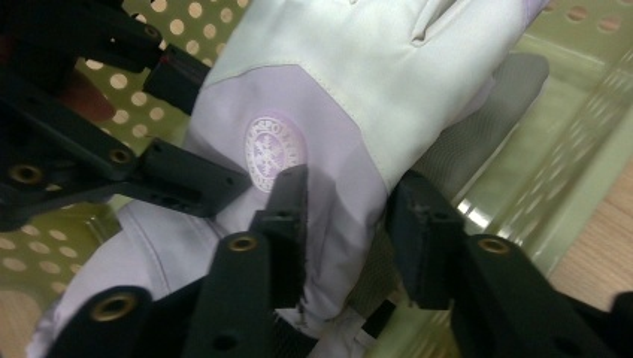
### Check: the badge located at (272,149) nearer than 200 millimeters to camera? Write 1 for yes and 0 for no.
1

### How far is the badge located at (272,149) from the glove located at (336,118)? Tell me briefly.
Close to 23 millimeters.

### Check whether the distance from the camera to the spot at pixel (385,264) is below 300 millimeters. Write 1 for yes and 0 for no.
1

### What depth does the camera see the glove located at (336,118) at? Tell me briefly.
94 millimeters from the camera.

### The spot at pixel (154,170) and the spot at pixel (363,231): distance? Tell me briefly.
Close to 71 millimeters.

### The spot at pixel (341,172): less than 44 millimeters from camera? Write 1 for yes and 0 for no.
0

